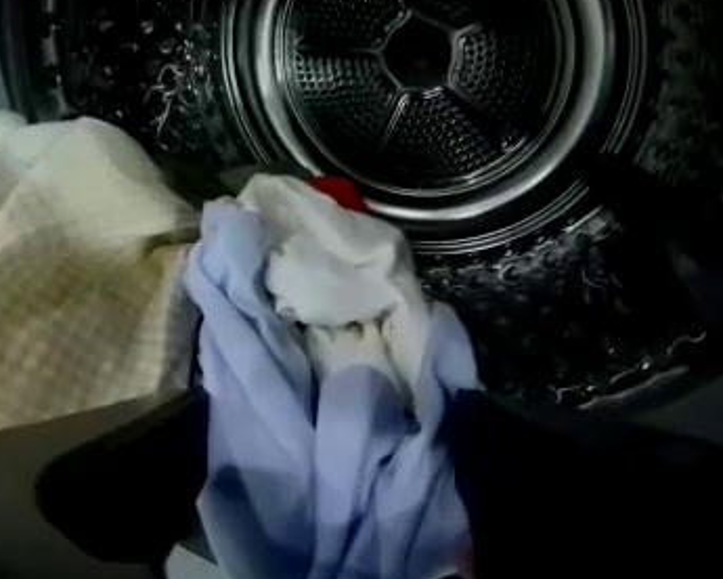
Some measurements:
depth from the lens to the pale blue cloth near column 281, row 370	9.3 centimetres.
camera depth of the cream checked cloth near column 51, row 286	8.2 centimetres.
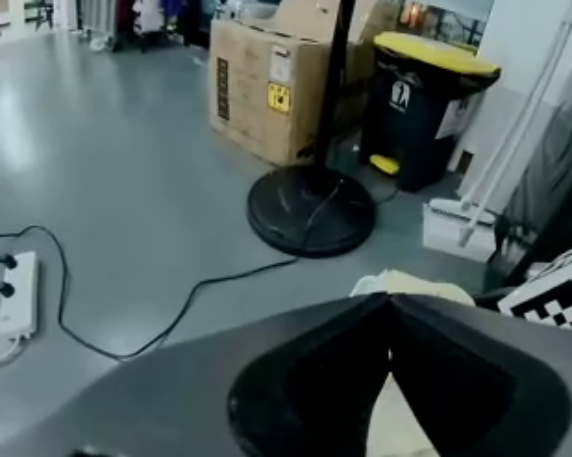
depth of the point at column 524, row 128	47.9 centimetres.
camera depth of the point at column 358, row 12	88.8 centimetres.
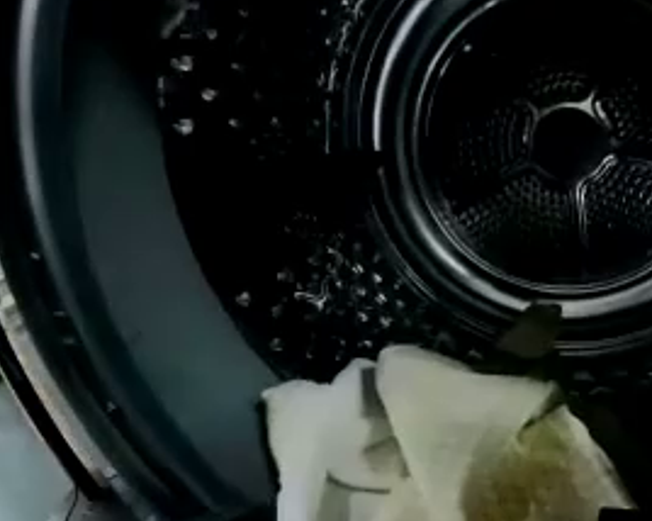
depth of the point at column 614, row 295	39.3 centimetres.
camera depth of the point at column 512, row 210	46.5 centimetres.
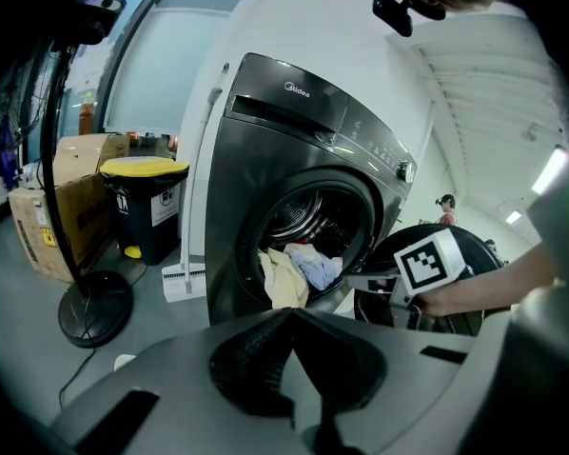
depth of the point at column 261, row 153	23.2 centimetres.
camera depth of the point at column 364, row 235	45.5 centimetres.
